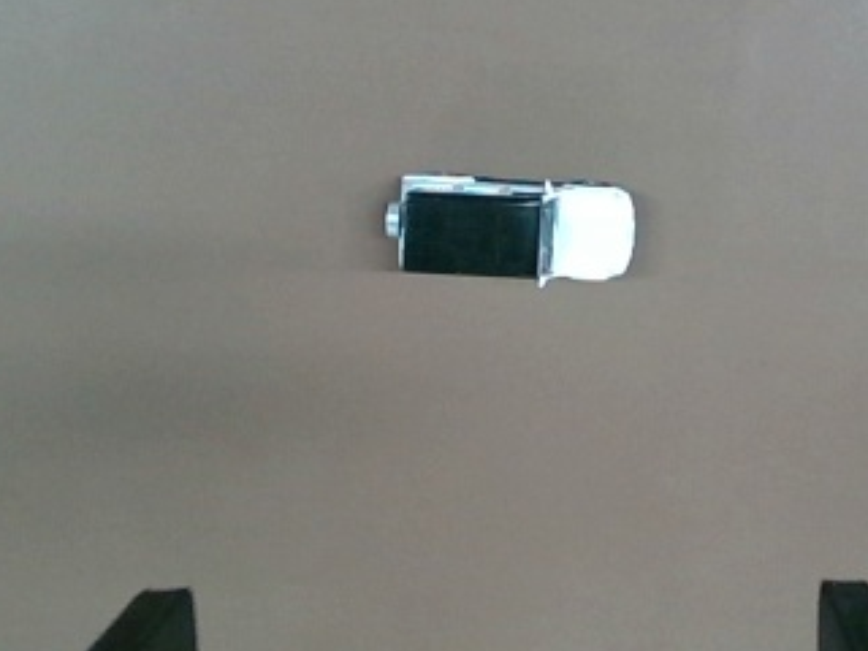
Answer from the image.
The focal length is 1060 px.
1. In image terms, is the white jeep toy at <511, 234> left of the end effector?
yes
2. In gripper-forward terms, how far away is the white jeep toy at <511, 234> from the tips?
15.2 inches
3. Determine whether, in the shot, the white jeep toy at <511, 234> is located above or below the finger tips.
above
